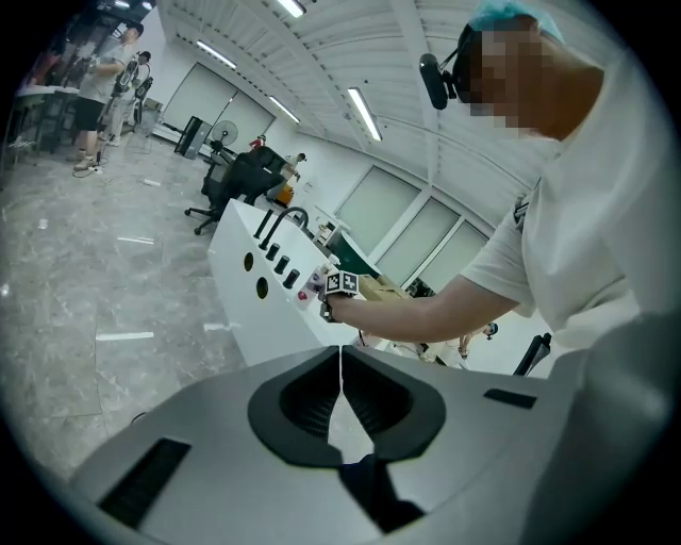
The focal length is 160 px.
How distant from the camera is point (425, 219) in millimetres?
3143

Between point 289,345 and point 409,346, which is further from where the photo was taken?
point 409,346

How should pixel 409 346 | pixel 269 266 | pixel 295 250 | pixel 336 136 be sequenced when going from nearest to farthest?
pixel 269 266 < pixel 295 250 < pixel 409 346 < pixel 336 136

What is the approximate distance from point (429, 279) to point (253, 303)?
10.739 feet

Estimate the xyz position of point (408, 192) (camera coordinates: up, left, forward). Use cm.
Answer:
(182.2, -157.8, 331.8)

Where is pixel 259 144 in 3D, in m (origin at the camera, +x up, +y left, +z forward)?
(3.844, 2.424, 3.814)

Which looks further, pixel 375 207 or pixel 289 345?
pixel 375 207

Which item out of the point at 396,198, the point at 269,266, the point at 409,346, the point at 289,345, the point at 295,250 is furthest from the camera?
the point at 396,198

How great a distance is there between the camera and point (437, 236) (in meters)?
3.021

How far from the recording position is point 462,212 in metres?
2.732

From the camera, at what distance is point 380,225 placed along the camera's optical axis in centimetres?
360.7

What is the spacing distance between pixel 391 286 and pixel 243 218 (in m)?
2.167

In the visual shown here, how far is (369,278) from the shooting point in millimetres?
2417

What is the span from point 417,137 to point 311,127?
385.8 centimetres

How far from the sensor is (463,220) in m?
2.730

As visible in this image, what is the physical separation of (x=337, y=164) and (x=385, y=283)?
3.729 meters

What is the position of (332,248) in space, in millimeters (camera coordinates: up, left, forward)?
(517, 157, 3624)

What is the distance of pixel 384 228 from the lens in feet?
11.692

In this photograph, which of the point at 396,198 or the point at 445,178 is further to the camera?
the point at 396,198

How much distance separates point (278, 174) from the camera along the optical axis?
130.9 centimetres

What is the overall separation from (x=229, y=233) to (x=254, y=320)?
662mm

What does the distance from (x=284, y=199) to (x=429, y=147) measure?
14.222 feet

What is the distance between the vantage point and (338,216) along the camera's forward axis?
13.445 feet
